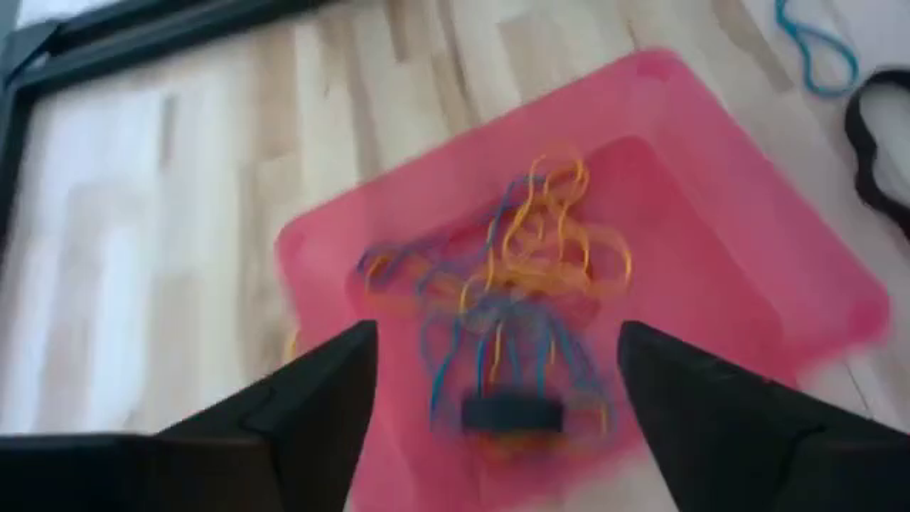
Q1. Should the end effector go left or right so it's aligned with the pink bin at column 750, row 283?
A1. Right.

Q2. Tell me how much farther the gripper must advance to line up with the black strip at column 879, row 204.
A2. 16.7 cm.

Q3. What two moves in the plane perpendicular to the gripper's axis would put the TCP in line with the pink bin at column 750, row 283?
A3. 16.1 cm to the right, 5.0 cm down.

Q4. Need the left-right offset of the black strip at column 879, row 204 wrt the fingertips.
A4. 23.6 cm to the right.

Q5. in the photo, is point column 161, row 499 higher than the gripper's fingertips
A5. No.

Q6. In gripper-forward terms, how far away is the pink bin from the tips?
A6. 15.3 cm.

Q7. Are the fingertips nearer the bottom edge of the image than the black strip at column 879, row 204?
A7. Yes.

